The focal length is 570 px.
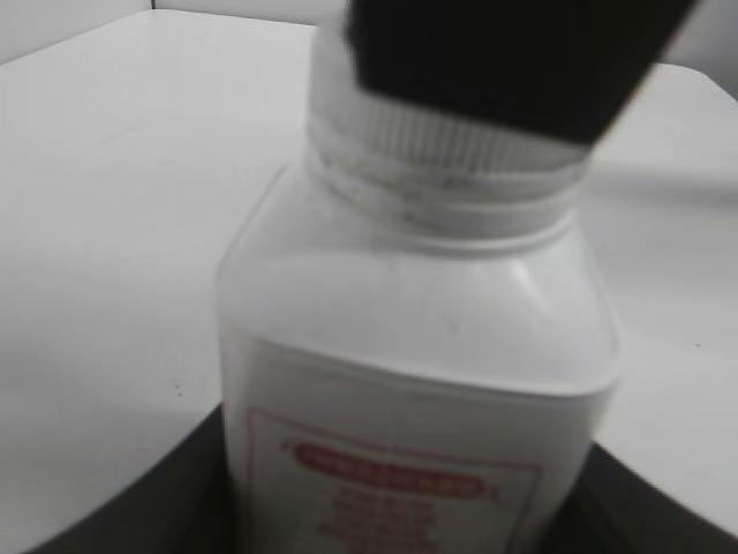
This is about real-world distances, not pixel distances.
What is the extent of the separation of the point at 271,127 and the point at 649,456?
0.301 metres

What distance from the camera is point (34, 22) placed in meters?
0.492

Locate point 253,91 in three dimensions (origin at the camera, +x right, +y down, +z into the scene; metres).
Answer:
(-0.092, -0.132, 0.451)

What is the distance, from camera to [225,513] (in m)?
0.092

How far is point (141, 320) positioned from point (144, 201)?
9.7 cm

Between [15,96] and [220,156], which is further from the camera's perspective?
[15,96]

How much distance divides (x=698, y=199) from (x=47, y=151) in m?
0.385

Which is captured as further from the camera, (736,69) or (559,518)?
(736,69)

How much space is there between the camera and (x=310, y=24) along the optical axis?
0.662m

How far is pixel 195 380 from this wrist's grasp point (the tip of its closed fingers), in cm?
9.7

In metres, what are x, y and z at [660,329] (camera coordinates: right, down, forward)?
(0.120, 0.030, 0.236)

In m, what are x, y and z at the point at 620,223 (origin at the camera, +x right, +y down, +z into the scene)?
(0.137, -0.019, 0.311)

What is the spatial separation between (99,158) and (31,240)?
0.089 meters

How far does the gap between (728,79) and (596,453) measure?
2.340 ft

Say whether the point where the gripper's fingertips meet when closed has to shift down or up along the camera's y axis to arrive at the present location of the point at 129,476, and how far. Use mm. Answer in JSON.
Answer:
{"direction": "down", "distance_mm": 27}

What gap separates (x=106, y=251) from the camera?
0.254 m

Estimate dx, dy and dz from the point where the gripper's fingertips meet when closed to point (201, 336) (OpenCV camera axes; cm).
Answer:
(-6.5, -0.6, 9.3)

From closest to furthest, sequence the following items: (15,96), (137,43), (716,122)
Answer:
(15,96) → (716,122) → (137,43)

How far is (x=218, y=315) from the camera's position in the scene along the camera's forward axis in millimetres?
211

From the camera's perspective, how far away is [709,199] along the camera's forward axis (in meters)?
0.345

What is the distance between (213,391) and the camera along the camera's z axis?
0.625 feet

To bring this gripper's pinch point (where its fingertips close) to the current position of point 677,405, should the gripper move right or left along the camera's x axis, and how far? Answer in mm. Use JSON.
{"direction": "right", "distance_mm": 106}

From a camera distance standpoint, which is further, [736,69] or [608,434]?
[736,69]

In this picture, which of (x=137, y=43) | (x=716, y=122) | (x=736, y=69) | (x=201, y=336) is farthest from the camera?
(x=736, y=69)

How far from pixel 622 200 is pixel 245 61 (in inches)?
13.70

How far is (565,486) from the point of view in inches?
3.25

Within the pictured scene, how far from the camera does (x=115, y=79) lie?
1.479 feet
